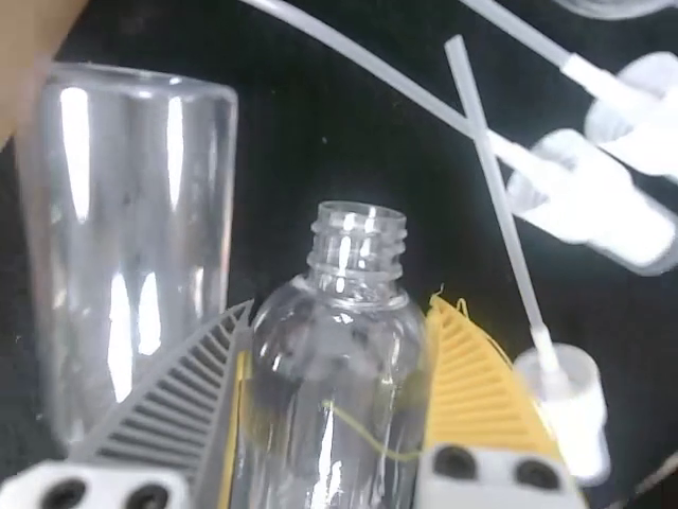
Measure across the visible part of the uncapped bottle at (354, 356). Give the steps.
Physical span ≈ 4.8 cm
Edge pixels: (252, 354), (425, 358)
Apparent span = sqrt((425 - 252)^2 + (358 - 354)^2) = 173 px
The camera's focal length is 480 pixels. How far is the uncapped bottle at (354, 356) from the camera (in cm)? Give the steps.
Distance from the camera = focal length * physical span / apparent span = 480 * 4.8 / 173 = 13.3 cm
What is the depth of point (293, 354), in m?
0.13
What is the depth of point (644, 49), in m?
0.13
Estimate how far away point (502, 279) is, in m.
0.15
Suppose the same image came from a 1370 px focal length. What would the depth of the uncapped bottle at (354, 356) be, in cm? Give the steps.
Distance from the camera = focal length * physical span / apparent span = 1370 * 4.8 / 173 = 38.0 cm
